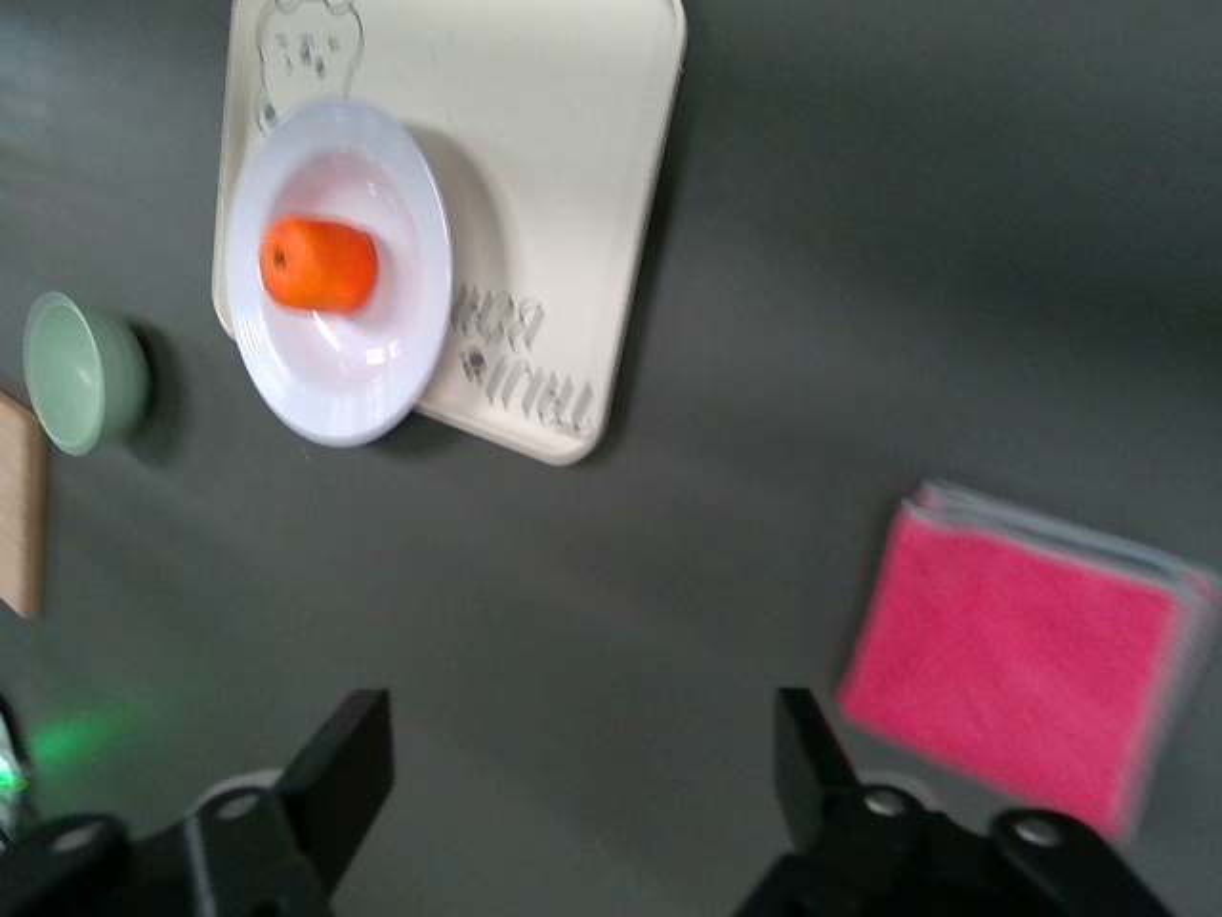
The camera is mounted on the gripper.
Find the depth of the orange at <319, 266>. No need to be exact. 464 millimetres
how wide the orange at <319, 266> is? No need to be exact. 71 millimetres
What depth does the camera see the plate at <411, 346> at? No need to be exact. 488 millimetres
